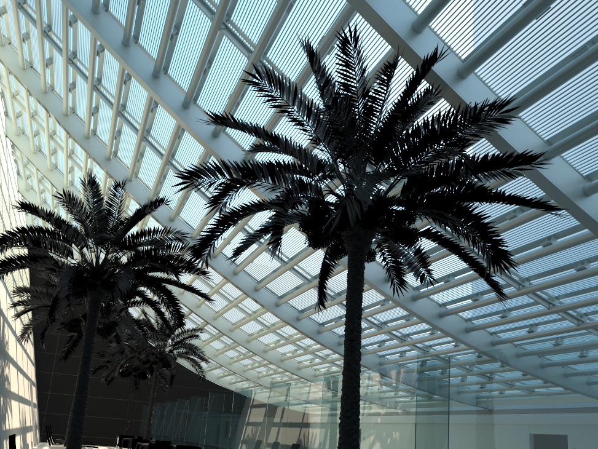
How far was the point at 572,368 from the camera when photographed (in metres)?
5.25

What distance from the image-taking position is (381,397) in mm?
8273

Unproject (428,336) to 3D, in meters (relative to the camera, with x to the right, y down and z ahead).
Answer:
(4.03, 3.45, 16.33)

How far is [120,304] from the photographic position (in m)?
13.6

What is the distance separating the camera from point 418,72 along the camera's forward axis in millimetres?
7788

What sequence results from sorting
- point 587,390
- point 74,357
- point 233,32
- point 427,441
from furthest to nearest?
point 74,357 > point 233,32 > point 427,441 > point 587,390

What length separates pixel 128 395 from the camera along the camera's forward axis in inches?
1317

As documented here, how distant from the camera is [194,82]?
12.7 metres

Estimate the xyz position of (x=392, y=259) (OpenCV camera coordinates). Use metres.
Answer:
(1.64, 0.63, 9.49)

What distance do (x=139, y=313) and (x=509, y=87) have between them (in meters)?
25.7

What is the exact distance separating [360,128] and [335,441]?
17.4ft

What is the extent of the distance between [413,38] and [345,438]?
19.3 feet

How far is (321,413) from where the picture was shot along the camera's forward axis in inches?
355

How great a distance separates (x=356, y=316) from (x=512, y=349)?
208 cm

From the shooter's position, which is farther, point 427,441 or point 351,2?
point 351,2

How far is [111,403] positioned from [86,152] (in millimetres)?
20306

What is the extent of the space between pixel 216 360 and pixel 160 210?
1375 centimetres

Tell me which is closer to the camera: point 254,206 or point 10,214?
point 254,206

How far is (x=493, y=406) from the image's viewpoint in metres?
6.06

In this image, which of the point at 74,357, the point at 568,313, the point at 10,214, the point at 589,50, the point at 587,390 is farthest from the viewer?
the point at 74,357

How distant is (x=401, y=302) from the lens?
563 inches

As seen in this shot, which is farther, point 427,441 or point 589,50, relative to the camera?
point 589,50

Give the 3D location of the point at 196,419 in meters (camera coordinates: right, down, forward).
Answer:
(-3.77, 7.13, 18.85)
